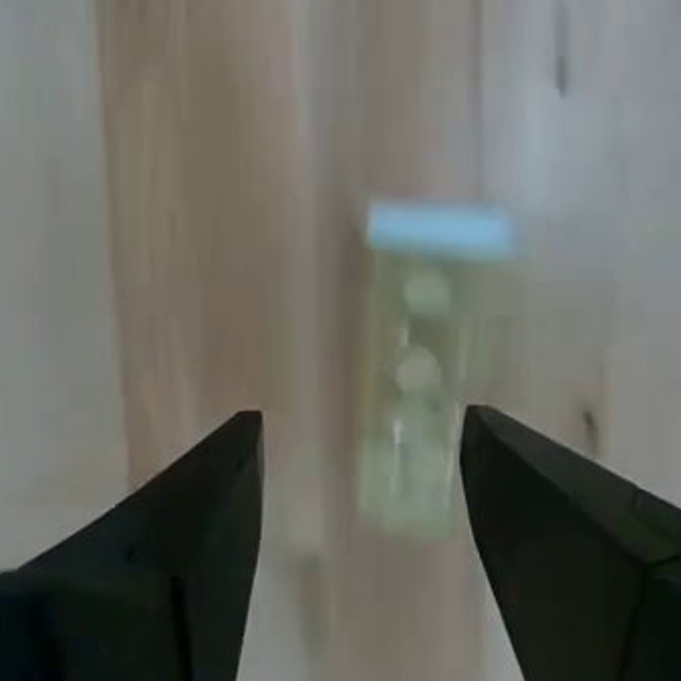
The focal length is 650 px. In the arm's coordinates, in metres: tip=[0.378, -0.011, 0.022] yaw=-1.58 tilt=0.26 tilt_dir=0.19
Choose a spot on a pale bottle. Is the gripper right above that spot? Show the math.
Pale bottle: pixel (424, 371)
Going straight down, the gripper lands at: (353, 397)
Error right in the image ≈ 0.015 m
Error up in the image ≈ 0.006 m
Image right, in the arm's axes = (cos(yaw), sin(yaw)) = (cos(-1.58), sin(-1.58)) = (-0.009, -1.000)
Image up, in the arm's axes = (-sin(yaw), cos(yaw)) = (1.000, -0.009)
Move = error right × image right + error up × image up = 0.015 × (-0.009, -1.000) + 0.006 × (1.000, -0.009) = (0.006, -0.015) m
Target = tip + move = (0.378, -0.011) + (0.006, -0.015) = (0.384, -0.026) m
Distance to move = √(0.006² + (-0.015)²) = 0.016 m
Lined up (within 0.02 m)? 0.016 < 0.02, so yes
